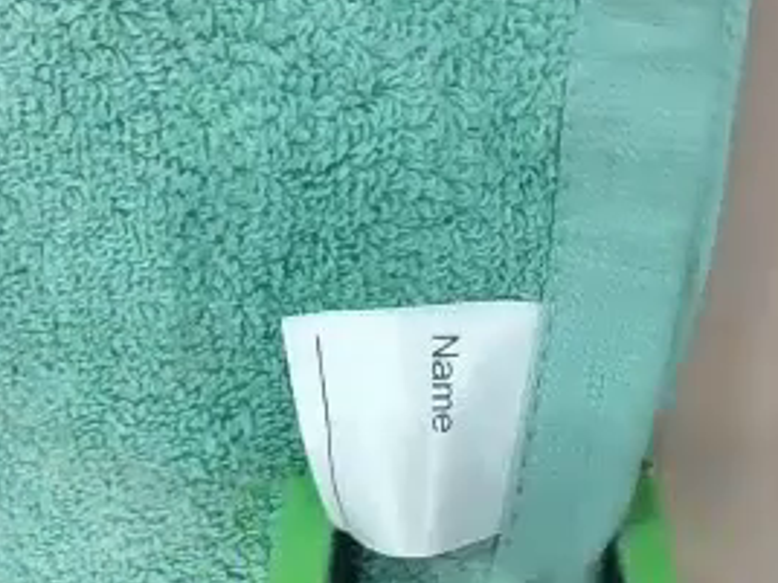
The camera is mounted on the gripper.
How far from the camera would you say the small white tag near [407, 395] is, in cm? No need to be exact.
Approx. 13 centimeters
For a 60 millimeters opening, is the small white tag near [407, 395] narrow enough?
Yes
